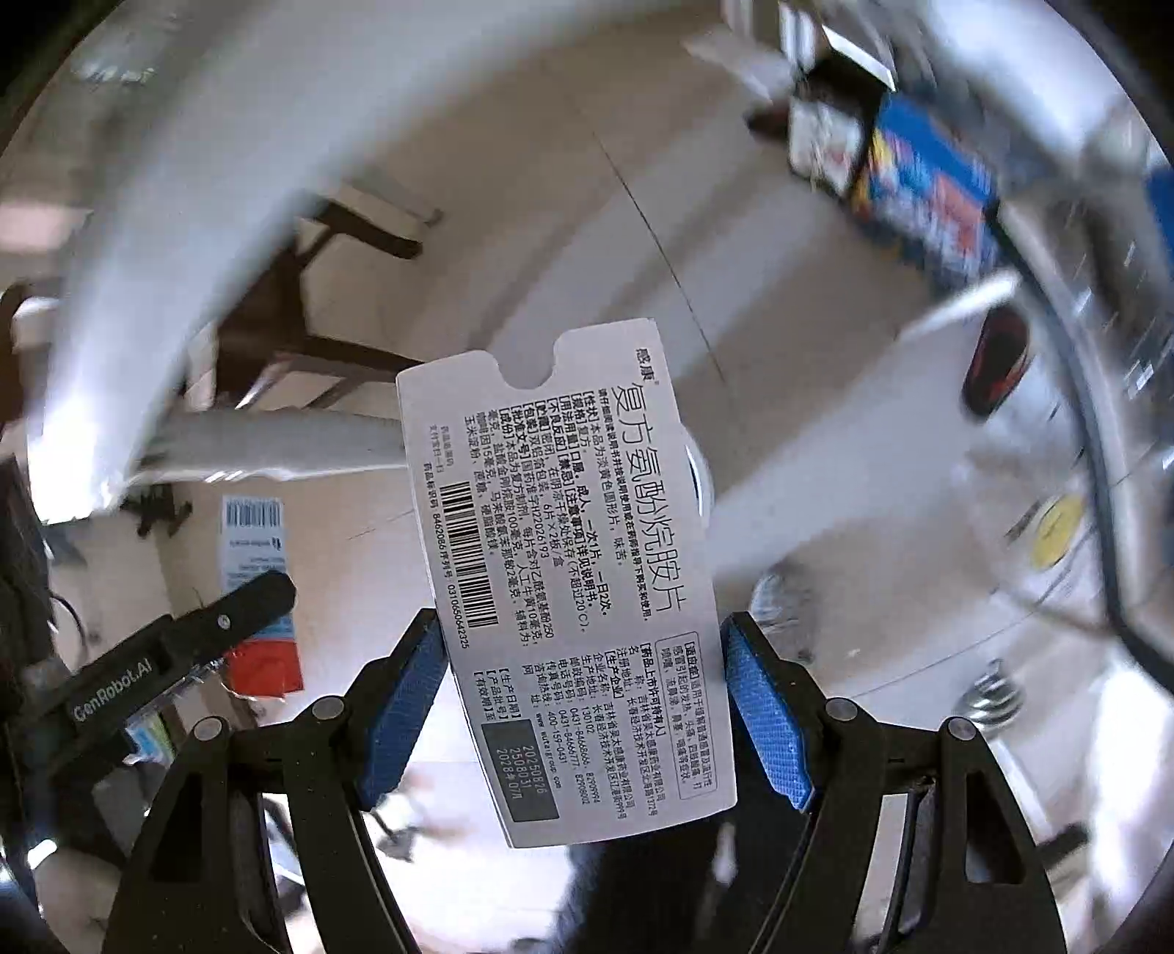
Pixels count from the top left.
Query: Determine whether the white medicine box is narrower than 10 centimeters.
Result: Yes.
